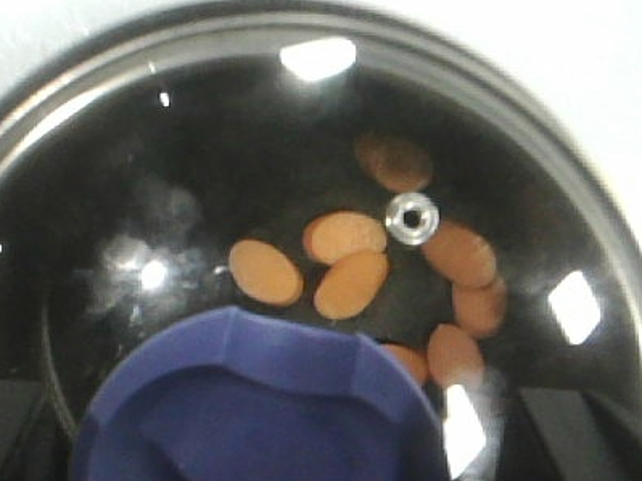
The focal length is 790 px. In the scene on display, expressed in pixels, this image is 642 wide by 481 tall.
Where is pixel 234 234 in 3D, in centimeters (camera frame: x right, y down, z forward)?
(-2.6, -0.2, 23.2)

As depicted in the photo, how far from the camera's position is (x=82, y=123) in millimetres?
155

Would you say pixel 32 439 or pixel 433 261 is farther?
pixel 433 261

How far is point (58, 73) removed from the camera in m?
0.15

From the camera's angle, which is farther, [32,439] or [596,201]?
[596,201]

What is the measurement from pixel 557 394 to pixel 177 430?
5.4 cm

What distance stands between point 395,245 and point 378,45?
8.5 centimetres

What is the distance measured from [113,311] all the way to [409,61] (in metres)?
0.13

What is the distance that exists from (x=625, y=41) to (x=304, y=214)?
0.356 feet

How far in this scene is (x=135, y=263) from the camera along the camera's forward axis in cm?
23.5

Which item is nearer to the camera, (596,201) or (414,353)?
(596,201)

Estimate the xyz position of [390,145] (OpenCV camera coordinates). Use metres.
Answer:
(0.019, -0.027, 0.226)

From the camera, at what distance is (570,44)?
0.24 metres

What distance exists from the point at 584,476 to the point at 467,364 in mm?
142

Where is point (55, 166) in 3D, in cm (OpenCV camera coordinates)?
(-5.4, -1.5, 15.9)

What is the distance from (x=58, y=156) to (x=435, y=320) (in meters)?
0.12

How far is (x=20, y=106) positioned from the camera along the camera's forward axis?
15.4 cm

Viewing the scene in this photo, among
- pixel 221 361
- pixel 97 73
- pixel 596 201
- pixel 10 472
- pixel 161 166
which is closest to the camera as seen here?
pixel 10 472

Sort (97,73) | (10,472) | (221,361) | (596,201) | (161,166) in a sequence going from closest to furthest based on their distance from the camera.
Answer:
(10,472) → (221,361) → (97,73) → (596,201) → (161,166)

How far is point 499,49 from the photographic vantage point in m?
0.24

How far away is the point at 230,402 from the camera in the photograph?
4.52 inches

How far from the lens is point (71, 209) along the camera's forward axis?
0.23 m

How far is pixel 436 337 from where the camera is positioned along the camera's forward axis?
0.23m
